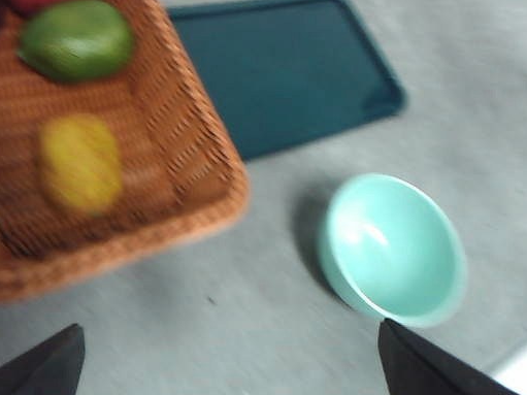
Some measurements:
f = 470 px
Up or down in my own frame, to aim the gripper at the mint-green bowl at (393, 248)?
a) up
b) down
b)
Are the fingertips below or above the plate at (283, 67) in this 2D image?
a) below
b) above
a)
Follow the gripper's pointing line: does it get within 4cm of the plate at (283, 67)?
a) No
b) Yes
a)
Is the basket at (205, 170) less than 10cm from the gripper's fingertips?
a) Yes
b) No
b)
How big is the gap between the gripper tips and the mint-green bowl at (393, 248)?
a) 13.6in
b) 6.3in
a)
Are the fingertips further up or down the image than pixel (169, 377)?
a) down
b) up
b)
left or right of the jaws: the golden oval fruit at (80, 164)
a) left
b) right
a)
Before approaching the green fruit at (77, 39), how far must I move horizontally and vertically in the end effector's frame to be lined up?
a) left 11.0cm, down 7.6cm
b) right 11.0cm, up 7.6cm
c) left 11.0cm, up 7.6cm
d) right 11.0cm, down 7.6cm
c)
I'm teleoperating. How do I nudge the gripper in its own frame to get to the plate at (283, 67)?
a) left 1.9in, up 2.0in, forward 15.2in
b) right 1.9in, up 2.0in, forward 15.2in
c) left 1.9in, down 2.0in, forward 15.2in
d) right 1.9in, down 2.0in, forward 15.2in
b)
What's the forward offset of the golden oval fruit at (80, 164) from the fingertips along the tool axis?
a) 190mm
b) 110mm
a)
